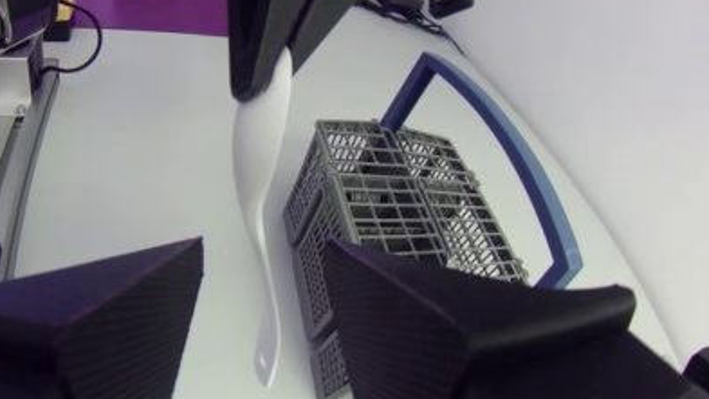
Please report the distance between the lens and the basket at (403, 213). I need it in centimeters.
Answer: 31.1 centimeters
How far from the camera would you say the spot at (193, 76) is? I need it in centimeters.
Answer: 51.8 centimeters
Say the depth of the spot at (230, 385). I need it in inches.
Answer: 11.2 inches
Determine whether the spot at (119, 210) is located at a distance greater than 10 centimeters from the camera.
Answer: yes
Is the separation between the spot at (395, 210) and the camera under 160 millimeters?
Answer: no
